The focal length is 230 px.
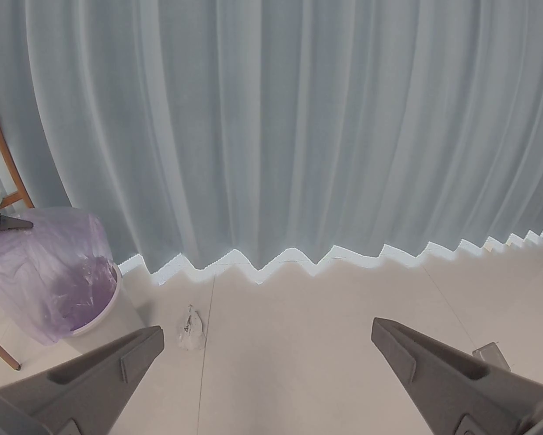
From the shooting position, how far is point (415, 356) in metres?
0.066

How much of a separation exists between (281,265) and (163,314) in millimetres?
429

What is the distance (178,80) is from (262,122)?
0.699 feet

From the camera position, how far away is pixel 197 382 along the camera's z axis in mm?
472

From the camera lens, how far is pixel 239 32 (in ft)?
1.284

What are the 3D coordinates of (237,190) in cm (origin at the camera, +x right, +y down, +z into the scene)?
(-9.5, -7.5, 61.7)

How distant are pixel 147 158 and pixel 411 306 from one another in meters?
0.927

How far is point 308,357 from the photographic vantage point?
0.535 m

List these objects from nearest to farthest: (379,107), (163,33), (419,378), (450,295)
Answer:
1. (419,378)
2. (163,33)
3. (379,107)
4. (450,295)

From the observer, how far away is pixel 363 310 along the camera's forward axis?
0.649 m

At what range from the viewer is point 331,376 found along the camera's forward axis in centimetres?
48.7

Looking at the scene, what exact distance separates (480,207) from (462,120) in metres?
0.378

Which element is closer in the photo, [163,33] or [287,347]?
[163,33]

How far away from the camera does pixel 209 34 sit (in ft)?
1.337

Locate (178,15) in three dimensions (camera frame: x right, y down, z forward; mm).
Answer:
(-193, -419, 355)

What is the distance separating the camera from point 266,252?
2.420ft

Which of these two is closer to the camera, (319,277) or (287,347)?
(287,347)

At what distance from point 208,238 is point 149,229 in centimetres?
19.0

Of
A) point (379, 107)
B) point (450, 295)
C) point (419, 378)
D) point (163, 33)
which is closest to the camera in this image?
point (419, 378)

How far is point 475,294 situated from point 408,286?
0.967 ft

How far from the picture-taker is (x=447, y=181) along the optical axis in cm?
59.0

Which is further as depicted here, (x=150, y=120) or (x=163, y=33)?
(x=150, y=120)

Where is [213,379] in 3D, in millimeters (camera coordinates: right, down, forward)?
(-143, 401, 481)
